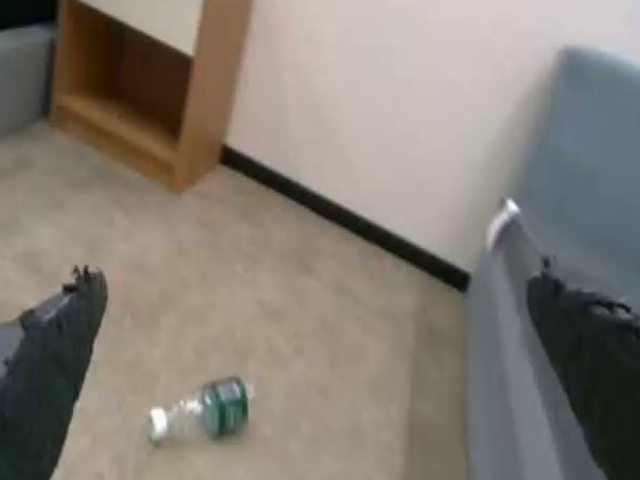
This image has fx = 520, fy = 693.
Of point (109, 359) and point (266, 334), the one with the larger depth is point (266, 334).
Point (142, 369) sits 82.0 centimeters from the camera.
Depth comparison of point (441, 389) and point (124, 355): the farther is point (441, 389).
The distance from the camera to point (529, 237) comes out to 97.5 centimeters.
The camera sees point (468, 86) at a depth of 146.8 centimeters.
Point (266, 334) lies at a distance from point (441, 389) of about 39.5 centimeters.
